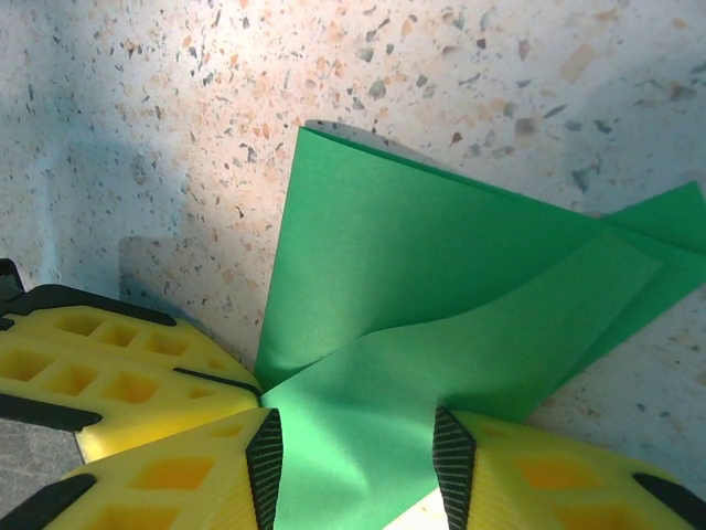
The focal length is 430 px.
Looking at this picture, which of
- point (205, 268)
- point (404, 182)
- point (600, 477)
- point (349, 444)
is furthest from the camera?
point (205, 268)

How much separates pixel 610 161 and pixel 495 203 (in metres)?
0.018

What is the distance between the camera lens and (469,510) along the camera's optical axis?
0.071 metres

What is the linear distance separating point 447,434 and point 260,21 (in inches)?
3.78

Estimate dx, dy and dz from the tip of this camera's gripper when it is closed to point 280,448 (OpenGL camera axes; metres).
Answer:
(-0.017, -0.004, 0.000)

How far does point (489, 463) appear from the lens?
2.57 inches

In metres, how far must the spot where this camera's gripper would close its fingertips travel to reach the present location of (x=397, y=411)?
0.009

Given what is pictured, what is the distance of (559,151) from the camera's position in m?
0.070

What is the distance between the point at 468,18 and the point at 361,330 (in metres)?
0.063

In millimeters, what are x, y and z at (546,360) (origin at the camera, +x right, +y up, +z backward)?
(34, -16, -75)

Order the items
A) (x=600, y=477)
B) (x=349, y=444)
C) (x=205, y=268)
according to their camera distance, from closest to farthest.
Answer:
(x=600, y=477) < (x=349, y=444) < (x=205, y=268)

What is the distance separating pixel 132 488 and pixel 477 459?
51mm

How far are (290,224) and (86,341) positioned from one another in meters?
0.061

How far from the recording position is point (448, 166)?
8.0 centimetres

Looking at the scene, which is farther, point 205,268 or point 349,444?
point 205,268

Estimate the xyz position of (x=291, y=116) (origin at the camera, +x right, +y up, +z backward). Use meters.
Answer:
(-0.014, 0.034, -0.096)

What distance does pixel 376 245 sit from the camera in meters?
0.089

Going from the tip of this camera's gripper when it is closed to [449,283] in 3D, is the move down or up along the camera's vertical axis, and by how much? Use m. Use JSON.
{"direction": "up", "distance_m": 0.032}

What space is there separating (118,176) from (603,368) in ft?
0.461

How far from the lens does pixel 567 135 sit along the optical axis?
6.9 centimetres

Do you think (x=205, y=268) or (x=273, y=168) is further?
(x=205, y=268)

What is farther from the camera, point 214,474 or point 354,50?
point 354,50

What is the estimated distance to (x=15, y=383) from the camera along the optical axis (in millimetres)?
90

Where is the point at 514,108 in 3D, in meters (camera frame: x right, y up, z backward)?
(0.027, 0.027, -0.072)

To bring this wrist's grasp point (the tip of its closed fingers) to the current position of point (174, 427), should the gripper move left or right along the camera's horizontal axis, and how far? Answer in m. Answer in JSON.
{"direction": "left", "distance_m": 0.041}

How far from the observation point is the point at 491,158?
0.249 feet

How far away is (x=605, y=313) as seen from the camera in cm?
6.9
